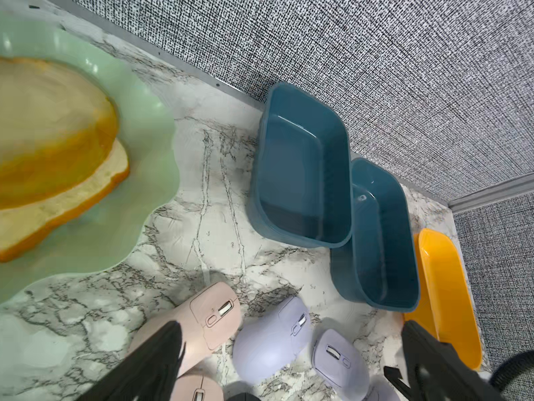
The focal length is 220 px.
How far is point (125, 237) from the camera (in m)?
0.198
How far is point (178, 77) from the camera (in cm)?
32.9
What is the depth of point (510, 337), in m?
0.587
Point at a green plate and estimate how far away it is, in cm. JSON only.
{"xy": [87, 245], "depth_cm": 19.7}
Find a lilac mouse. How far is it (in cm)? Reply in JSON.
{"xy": [272, 339], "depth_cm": 25.6}
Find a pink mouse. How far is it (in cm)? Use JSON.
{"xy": [208, 315], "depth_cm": 22.7}
